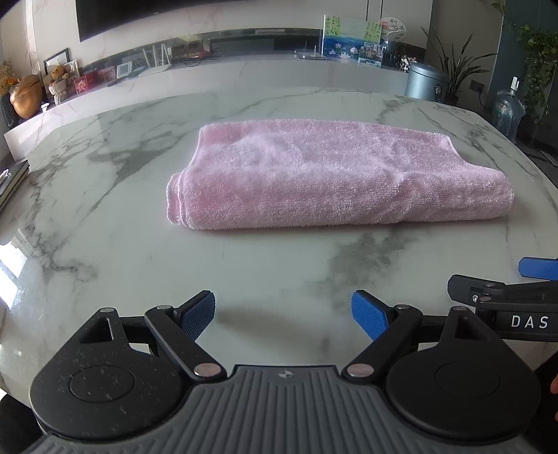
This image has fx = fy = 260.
Measured from the camera, the pink towel at x=335, y=178 is 19.2 cm away.
Between pixel x=315, y=307 and the marble table at x=115, y=244, the nearer to the camera turns out to be pixel x=315, y=307.
Pixel x=371, y=237 sits 19.9 cm from the camera.
Measured from the camera, the closer of pixel x=263, y=342 and pixel x=298, y=127 is pixel x=263, y=342.
From the viewpoint of this photo, pixel x=396, y=368 is 5.7 cm away.
Of pixel x=264, y=36 and pixel x=395, y=113, nearest the camera position is pixel x=395, y=113.
A string stretched from the pink towel at x=335, y=178 to the marble table at x=115, y=244 would measure 19.0 cm.
